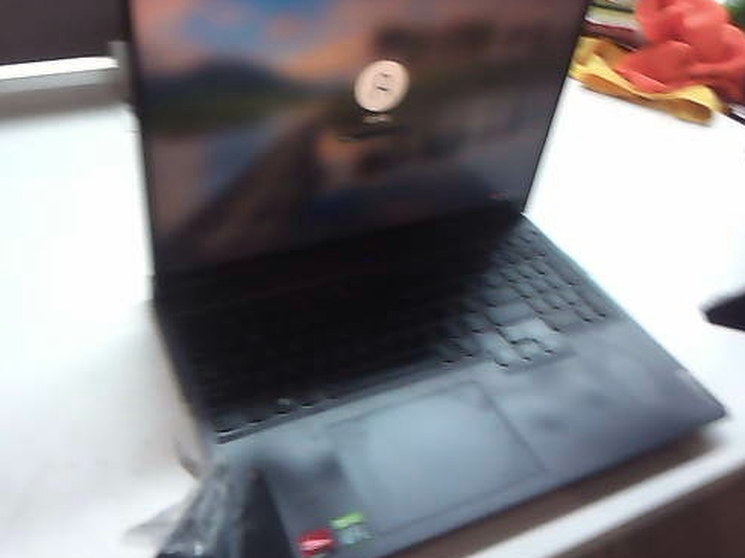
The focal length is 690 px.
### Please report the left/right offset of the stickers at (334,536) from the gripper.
2.5cm right

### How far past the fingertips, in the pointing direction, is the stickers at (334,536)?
about 19.2cm

